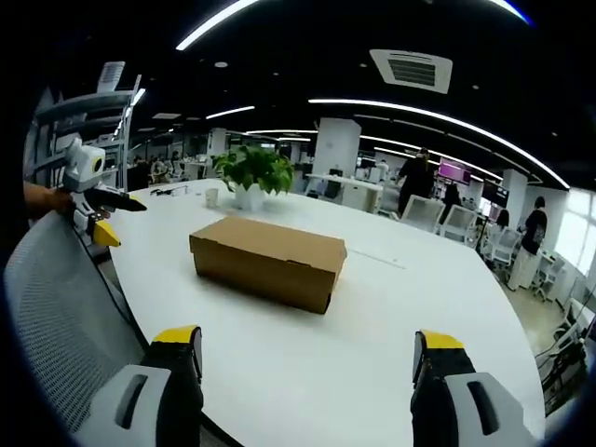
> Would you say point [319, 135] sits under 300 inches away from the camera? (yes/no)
yes
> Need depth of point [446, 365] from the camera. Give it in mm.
roughly 55 millimeters
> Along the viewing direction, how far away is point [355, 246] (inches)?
roughly 25.5 inches
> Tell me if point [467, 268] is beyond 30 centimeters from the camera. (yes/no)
yes
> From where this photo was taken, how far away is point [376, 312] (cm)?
roughly 35.3 centimeters
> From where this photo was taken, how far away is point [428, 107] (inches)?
roughly 108.0 inches
